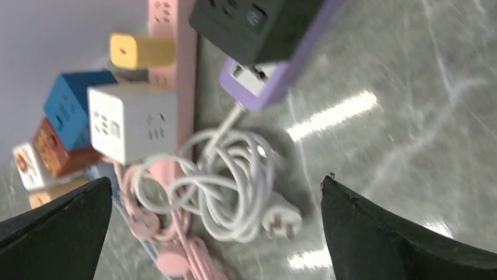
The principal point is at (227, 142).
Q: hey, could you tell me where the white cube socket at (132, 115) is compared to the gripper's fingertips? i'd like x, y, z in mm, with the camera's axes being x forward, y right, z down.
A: [160, -75, -41]
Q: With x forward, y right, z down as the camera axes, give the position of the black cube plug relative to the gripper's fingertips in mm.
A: [68, 22, -99]
